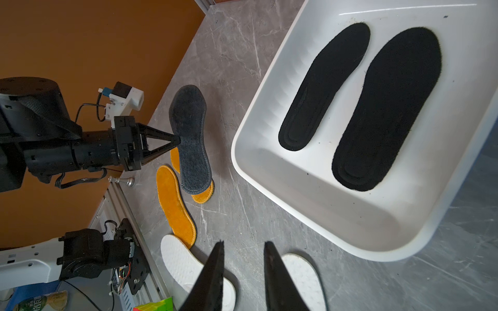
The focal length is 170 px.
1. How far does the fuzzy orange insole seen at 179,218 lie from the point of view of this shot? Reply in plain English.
About 40.8 centimeters from the camera.
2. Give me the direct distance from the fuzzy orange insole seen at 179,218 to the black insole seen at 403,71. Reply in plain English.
Looks like 48.0 centimeters.
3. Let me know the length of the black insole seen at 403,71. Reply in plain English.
Approximately 23.6 centimeters.
